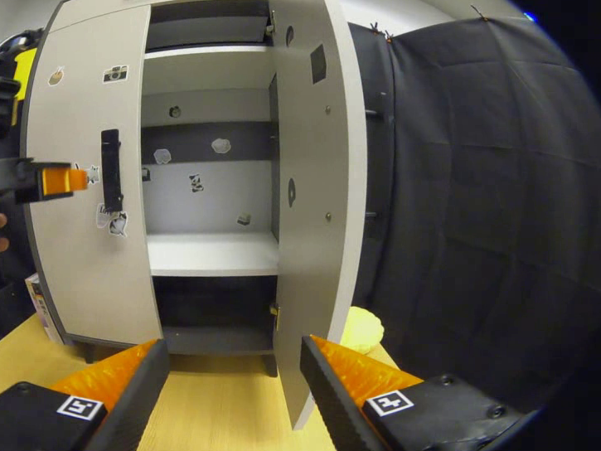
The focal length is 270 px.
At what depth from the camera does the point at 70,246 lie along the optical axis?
301 mm

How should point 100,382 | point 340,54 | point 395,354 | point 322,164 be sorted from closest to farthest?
point 100,382, point 340,54, point 322,164, point 395,354

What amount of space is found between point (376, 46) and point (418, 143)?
466 mm

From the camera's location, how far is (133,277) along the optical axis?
36.5 centimetres

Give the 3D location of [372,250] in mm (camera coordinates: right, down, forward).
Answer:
(274, 105, 968)

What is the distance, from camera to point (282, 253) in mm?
417

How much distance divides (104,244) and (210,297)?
0.393 metres

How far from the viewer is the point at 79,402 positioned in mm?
45

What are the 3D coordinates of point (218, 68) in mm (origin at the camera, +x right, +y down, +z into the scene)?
(-143, -366, 435)

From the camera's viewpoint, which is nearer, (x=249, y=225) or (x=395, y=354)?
(x=249, y=225)

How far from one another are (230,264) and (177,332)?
24.0cm

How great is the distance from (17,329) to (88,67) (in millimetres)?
855

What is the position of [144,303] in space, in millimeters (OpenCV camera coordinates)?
(-263, 160, 385)

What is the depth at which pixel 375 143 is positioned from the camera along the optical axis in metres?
0.884

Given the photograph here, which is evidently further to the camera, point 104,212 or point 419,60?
point 419,60

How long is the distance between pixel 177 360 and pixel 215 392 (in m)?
0.148

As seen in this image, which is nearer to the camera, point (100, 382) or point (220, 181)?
point (100, 382)

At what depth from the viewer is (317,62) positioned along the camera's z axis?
0.194 meters

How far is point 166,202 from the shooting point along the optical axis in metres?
0.627

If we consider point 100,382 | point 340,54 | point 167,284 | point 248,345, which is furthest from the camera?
point 167,284

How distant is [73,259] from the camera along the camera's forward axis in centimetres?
30.7

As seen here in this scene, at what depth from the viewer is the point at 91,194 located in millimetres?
303

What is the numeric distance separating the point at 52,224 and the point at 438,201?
1.073 metres
